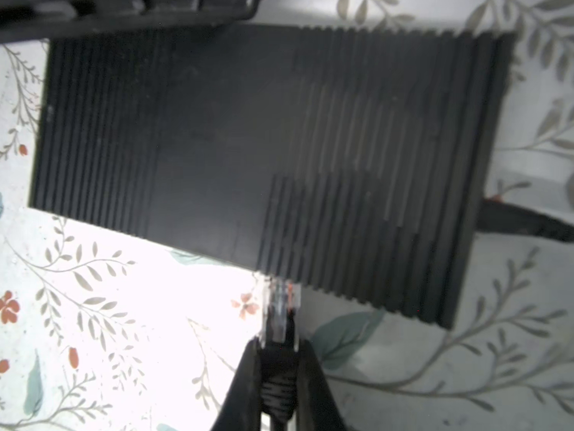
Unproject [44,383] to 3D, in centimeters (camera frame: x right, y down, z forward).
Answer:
(-12.1, 7.8, 12.8)

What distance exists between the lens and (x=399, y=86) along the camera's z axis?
6.6cm

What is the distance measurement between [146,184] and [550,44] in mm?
131

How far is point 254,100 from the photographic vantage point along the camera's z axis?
7.3 centimetres

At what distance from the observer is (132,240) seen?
11.4 cm

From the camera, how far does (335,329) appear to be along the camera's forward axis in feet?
0.314

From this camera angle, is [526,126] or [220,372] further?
[220,372]

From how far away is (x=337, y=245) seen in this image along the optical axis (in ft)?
0.229

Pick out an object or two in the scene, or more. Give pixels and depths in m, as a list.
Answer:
- plug [279,306]: 0.083 m
- switch [267,162]: 0.074 m

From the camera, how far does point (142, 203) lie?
0.084m

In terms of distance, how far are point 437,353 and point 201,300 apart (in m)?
0.088

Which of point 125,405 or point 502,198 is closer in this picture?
point 502,198

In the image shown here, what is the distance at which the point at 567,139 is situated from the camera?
0.078 m

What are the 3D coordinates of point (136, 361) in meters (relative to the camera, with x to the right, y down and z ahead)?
(-0.067, 0.060, 0.115)

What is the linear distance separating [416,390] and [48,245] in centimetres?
17.0

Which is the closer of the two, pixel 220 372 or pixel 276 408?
pixel 276 408

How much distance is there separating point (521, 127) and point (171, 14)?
0.354ft

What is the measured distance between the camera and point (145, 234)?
0.084 meters
